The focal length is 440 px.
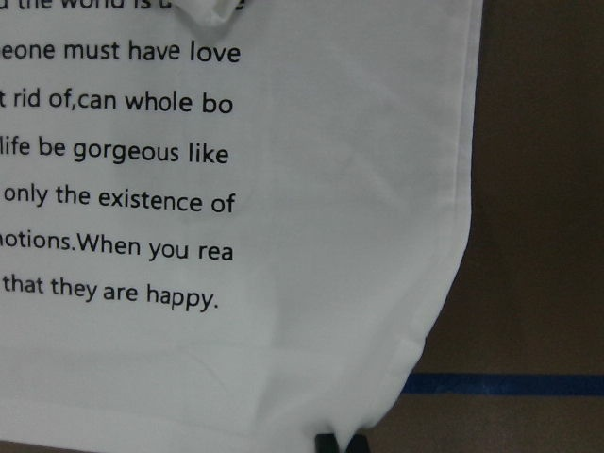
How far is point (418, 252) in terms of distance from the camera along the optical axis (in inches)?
7.62

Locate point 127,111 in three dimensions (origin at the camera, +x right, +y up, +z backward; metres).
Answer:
(-0.081, 0.053, -0.202)

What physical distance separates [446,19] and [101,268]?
193mm

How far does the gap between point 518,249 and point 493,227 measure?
15 millimetres

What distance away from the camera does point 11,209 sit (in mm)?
212

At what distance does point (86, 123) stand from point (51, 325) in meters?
0.100

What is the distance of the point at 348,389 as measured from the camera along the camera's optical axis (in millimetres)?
181

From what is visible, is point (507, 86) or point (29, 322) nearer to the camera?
point (507, 86)

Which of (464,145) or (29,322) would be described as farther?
(29,322)

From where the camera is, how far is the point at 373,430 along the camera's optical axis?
206 mm

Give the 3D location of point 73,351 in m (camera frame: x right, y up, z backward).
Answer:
(-0.113, -0.062, -0.215)

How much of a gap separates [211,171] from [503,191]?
130mm

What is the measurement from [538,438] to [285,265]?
140 mm

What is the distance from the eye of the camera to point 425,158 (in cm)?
19.1

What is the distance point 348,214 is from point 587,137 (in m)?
0.107

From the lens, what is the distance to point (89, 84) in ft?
0.666

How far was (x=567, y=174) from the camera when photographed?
18.8 centimetres

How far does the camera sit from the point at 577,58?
183mm

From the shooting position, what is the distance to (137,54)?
0.654 feet

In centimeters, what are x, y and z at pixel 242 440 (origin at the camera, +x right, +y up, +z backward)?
(-2.9, -10.3, -20.8)
